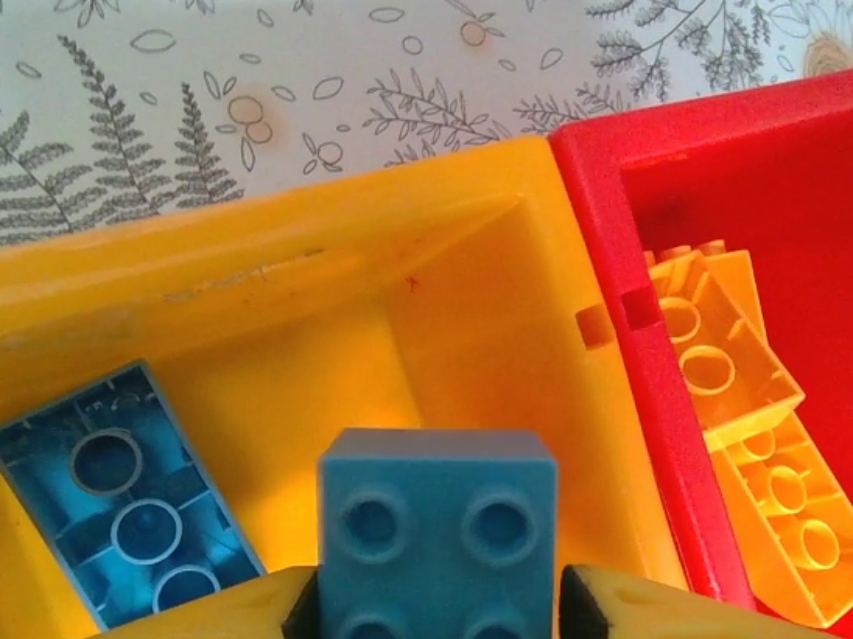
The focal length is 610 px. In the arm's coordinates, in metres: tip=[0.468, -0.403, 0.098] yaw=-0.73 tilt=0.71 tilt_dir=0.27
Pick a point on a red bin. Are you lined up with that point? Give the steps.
Red bin: at (593, 216)
Where the gripper would land, going straight down: (446, 594)
Offset right in the image ~ 0.025 m
Offset up in the image ~ 0.061 m
Image right, in the arm's axes = (cos(yaw), sin(yaw)) = (cos(-0.73), sin(-0.73)) = (0.745, -0.667)
Image up, in the arm's axes = (-sin(yaw), cos(yaw)) = (0.667, 0.745)
Move = offset right * image right + offset up * image up = 0.025 * (0.745, -0.667) + 0.061 * (0.667, 0.745) = (0.059, 0.029) m
Goal = tip + move = (0.468, -0.403) + (0.059, 0.029) = (0.527, -0.374) m
Length of the move = sqrt(0.059**2 + 0.029**2) = 0.066 m
Lined up (within 0.02 m)? 0.066 >= 0.02, so no
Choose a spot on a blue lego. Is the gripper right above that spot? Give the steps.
Blue lego: at (438, 560)
Where the gripper would land, going straight down: (446, 594)
Offset right in the image ~ -0.008 m
Offset up in the image ~ 0.008 m
Image right, in the arm's axes = (cos(yaw), sin(yaw)) = (cos(-0.73), sin(-0.73)) = (0.745, -0.667)
Image up, in the arm's axes = (-sin(yaw), cos(yaw)) = (0.667, 0.745)
Move = offset right * image right + offset up * image up = -0.008 * (0.745, -0.667) + 0.008 * (0.667, 0.745) = (-0.001, 0.011) m
Goal = tip + move = (0.468, -0.403) + (-0.001, 0.011) = (0.467, -0.392) m
Length of the move = sqrt((-0.001)**2 + 0.011**2) = 0.011 m
Lined up (within 0.02 m)? 0.011 < 0.02, so yes
